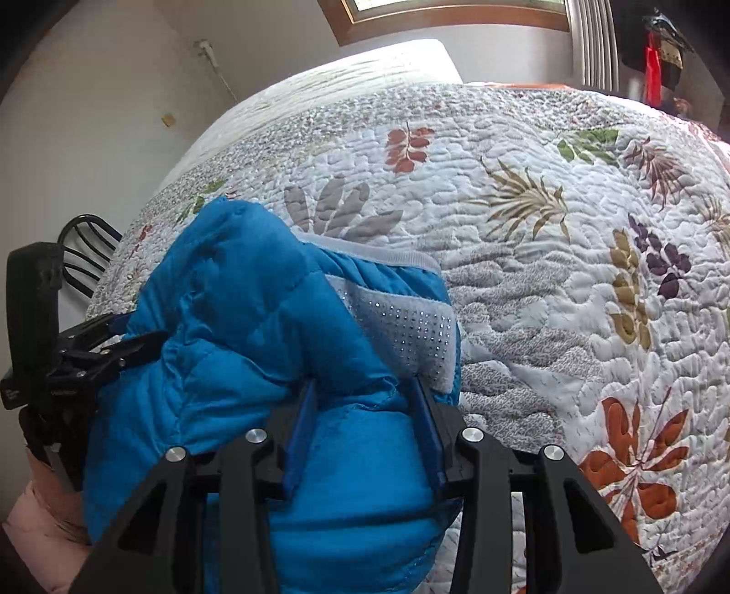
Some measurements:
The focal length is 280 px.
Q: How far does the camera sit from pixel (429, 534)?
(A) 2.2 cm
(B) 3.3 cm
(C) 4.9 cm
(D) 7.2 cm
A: D
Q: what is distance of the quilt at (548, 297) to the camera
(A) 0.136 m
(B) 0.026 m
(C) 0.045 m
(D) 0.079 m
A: A
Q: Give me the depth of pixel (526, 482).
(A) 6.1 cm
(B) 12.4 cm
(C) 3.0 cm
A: A
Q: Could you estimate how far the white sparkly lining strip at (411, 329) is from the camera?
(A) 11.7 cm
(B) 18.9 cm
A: A
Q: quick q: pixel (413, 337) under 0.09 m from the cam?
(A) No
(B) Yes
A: A
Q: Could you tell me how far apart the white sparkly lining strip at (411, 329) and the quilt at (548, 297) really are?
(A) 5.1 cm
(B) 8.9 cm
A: B
